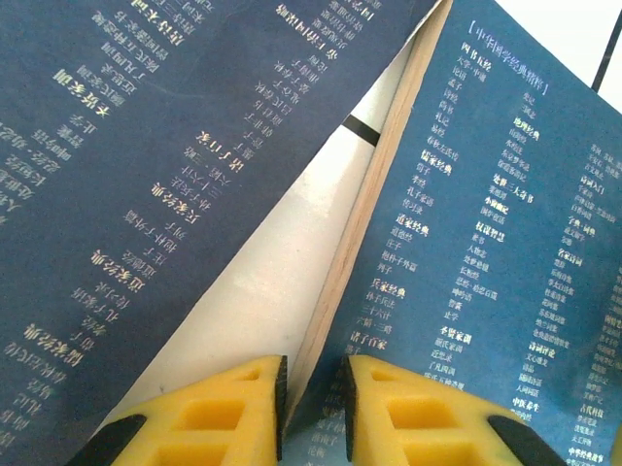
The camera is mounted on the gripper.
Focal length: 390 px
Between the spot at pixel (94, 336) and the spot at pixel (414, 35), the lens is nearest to the spot at pixel (94, 336).
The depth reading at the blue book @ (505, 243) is 11 cm.
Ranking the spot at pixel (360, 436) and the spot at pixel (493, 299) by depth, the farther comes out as the spot at pixel (493, 299).
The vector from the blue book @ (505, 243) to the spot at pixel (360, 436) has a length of 7 cm.
